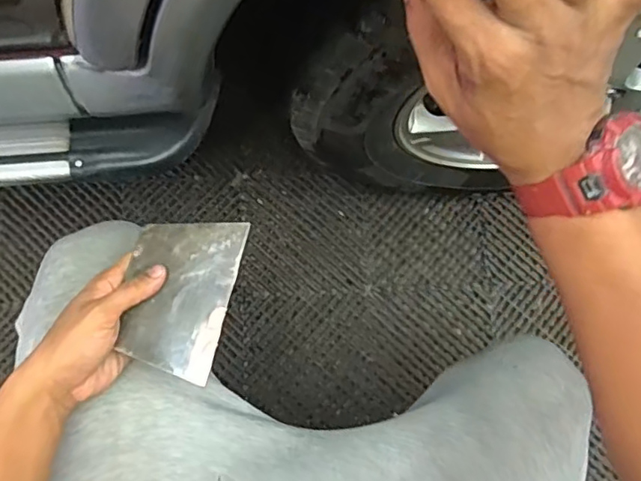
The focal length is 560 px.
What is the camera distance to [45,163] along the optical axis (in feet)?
2.164

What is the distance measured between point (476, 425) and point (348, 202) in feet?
1.539

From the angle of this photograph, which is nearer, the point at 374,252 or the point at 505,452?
the point at 505,452

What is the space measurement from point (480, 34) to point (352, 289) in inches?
26.87

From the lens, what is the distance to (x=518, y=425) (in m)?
0.559

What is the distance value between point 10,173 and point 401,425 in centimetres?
53.6

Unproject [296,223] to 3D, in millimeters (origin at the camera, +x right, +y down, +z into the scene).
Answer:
(-41, -28, 935)

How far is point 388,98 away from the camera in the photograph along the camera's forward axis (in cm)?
56.2

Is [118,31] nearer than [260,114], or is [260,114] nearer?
[118,31]

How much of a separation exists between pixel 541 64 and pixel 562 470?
0.447 meters

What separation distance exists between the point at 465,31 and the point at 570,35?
0.049m

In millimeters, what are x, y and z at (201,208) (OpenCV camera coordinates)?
(-198, -53, 934)

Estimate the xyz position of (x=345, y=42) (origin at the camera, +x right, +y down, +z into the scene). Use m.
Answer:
(0.022, -0.176, 0.498)

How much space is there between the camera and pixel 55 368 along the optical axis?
0.445 m

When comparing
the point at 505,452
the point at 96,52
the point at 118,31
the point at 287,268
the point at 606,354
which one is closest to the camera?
the point at 606,354

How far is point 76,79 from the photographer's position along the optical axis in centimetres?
51.4

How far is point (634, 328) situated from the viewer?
30.7cm

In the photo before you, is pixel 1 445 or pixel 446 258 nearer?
pixel 1 445

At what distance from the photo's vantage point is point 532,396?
584 mm

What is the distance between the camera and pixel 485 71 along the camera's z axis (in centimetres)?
27.3

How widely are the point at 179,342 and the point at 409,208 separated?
1.828 ft

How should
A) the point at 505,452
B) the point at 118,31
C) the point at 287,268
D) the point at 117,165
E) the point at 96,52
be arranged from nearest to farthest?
the point at 118,31 < the point at 96,52 < the point at 505,452 < the point at 117,165 < the point at 287,268

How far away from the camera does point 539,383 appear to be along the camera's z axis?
0.593 metres
